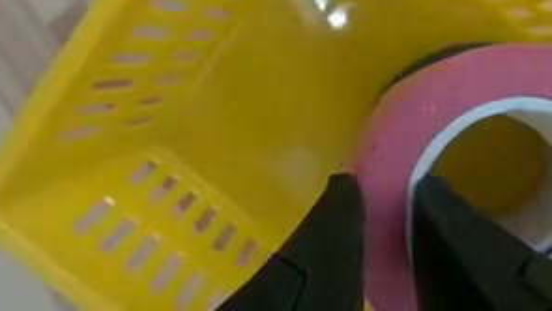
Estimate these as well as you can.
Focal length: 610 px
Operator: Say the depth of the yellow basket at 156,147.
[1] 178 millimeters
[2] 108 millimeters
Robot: [1] 178 millimeters
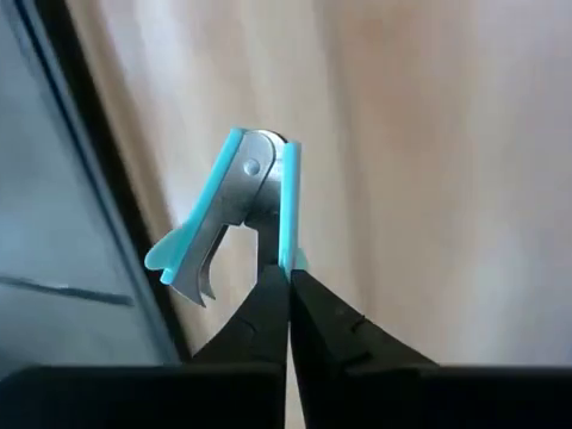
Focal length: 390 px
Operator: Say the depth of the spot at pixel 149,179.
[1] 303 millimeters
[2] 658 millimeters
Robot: [1] 303 millimeters
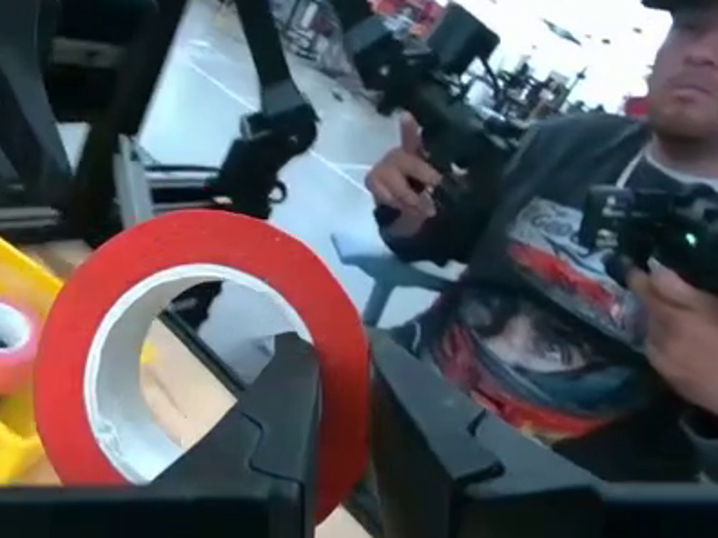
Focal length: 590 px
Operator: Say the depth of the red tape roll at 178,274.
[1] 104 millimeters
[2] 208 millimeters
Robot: [1] 104 millimeters
